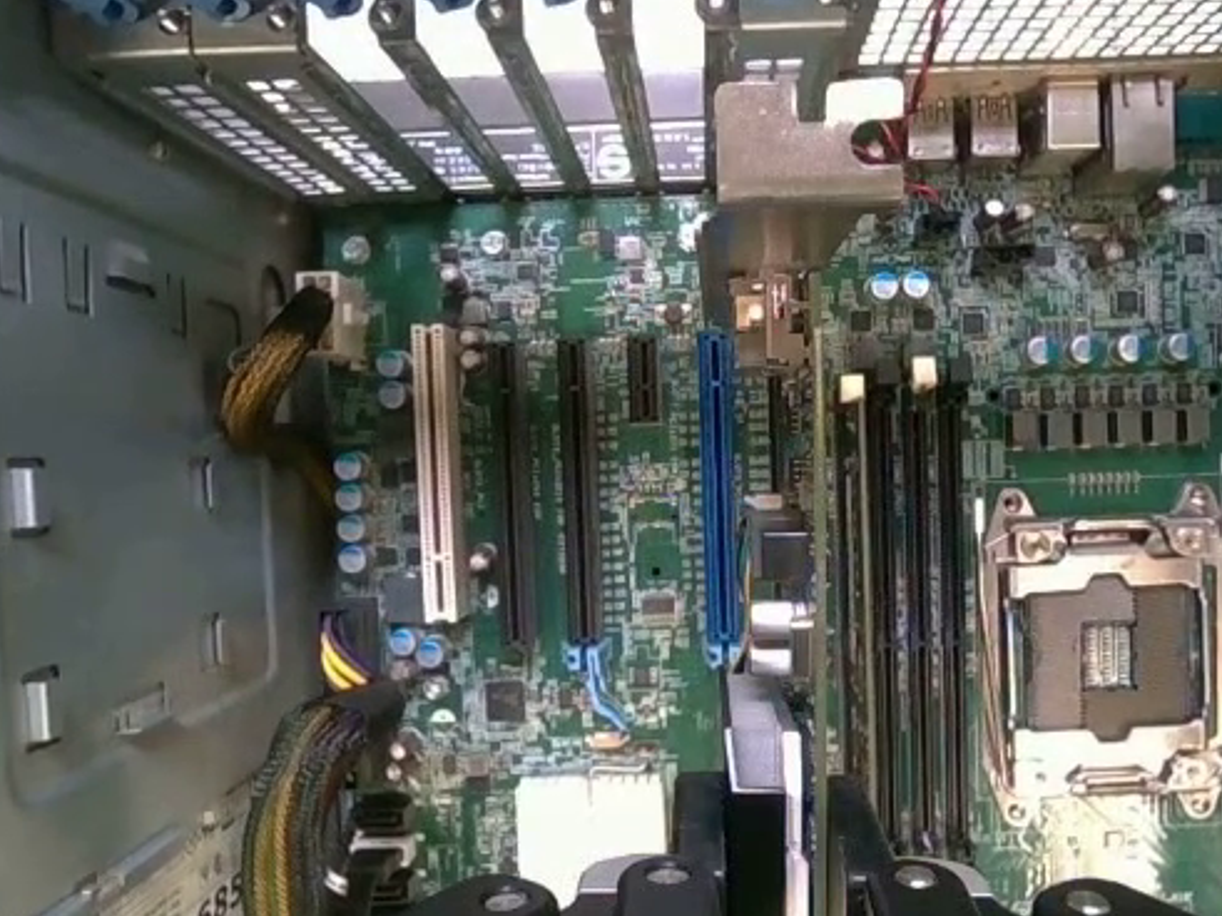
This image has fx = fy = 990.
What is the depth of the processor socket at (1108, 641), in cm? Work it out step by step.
True size: about 8.2 cm
Opposite edges: (1105, 518), (1112, 792)
Apparent size = sqrt((1112 - 1105)^2 + (792 - 518)^2) = 274 px
Depth = focal length * true size / apparent size = 990 * 8.2 / 274 = 29.6 cm
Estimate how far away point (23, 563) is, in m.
0.173
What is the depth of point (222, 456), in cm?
24.3
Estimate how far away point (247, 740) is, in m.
0.252
